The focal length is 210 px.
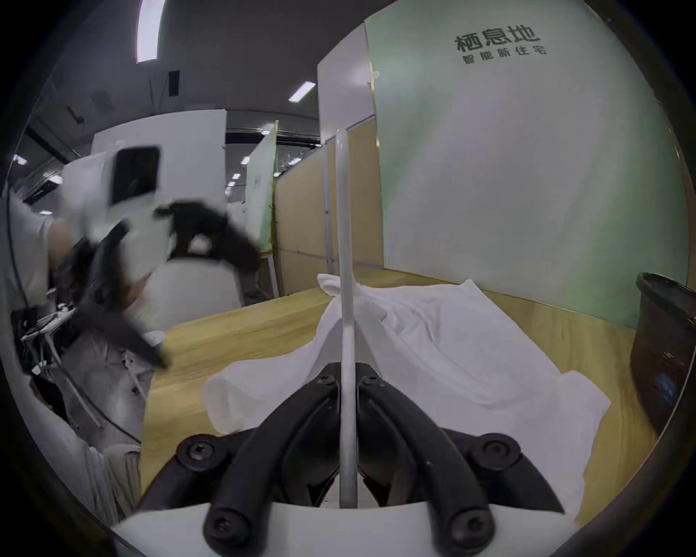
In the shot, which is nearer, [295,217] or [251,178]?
[295,217]

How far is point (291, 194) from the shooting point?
1.485 m

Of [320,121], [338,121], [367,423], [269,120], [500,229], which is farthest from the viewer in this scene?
[269,120]

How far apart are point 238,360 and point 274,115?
7.372 meters

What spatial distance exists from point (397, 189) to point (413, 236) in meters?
0.189

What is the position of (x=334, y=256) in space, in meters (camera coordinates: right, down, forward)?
(-0.076, -0.124, 1.122)

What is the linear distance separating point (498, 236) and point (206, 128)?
1.924 metres

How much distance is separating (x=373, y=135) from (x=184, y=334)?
952mm

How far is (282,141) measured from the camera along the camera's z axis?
5147mm

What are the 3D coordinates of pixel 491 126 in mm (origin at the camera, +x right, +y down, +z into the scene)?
(404, -430, 380)

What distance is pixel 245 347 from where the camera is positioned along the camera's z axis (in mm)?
343

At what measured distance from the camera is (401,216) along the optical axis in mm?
724

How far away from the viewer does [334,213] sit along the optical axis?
1.052 metres

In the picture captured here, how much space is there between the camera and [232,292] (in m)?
1.435

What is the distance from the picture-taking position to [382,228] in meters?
0.813

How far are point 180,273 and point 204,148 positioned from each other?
37.79 inches

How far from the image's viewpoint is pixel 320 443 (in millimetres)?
62

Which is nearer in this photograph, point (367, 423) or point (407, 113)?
point (367, 423)

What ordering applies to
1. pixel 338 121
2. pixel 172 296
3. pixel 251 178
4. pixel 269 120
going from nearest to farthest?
pixel 338 121 < pixel 172 296 < pixel 251 178 < pixel 269 120

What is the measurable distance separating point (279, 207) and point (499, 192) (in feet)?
5.685

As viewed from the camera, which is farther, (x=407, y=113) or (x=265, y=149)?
(x=265, y=149)

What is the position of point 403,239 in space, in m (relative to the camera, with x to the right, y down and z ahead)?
(0.206, -0.146, 0.738)

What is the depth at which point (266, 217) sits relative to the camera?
1928 mm
